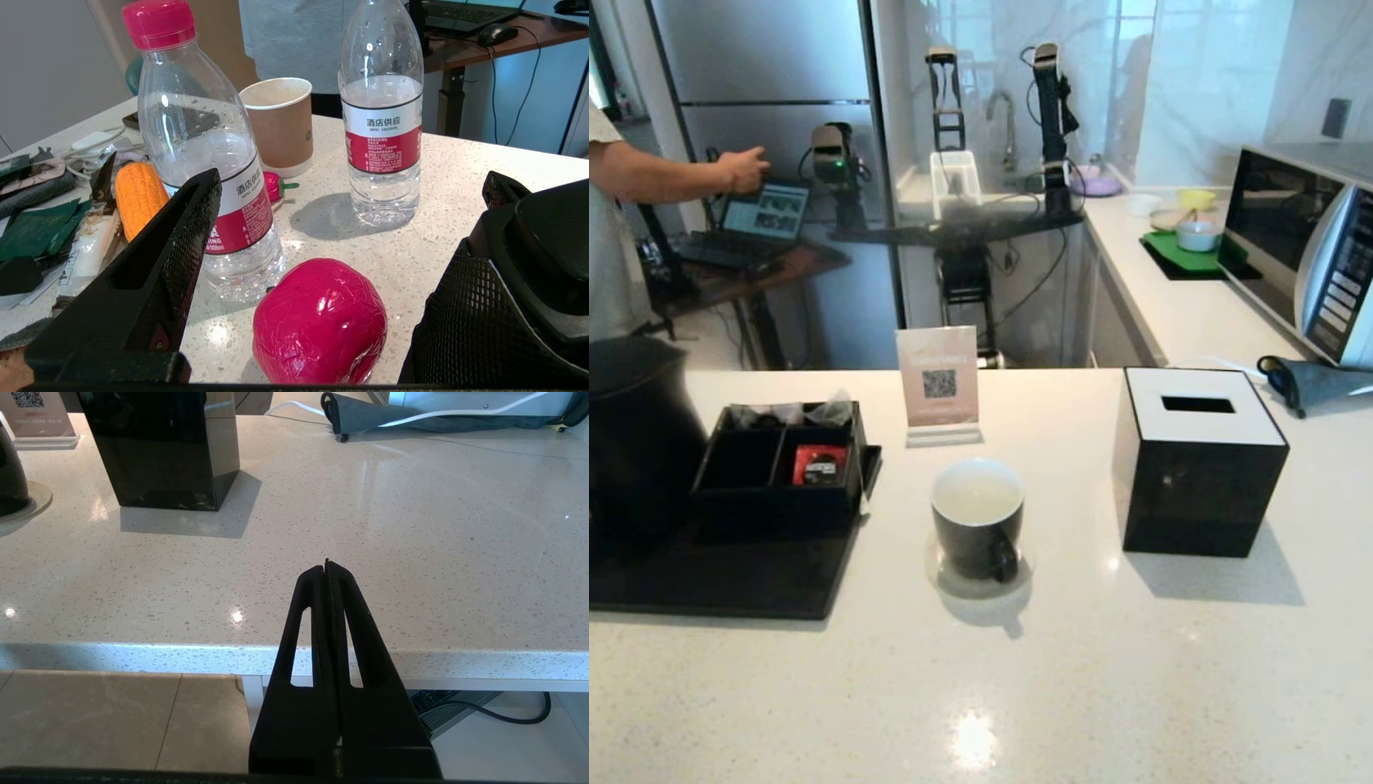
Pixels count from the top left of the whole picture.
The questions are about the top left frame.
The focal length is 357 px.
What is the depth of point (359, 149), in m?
0.288
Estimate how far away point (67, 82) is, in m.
1.486
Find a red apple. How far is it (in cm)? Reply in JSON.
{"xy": [320, 321], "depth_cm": 18.6}
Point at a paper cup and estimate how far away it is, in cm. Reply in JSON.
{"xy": [280, 126], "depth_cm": 36.9}
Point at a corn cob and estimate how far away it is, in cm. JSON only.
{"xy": [137, 197], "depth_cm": 33.7}
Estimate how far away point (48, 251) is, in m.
0.325
